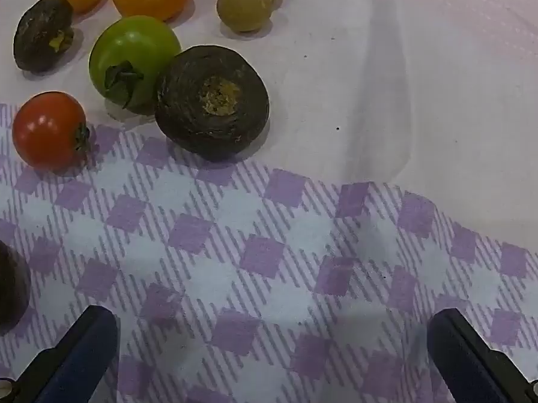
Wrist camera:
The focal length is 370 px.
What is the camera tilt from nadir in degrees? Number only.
23
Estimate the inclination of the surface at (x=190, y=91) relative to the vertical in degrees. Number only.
66
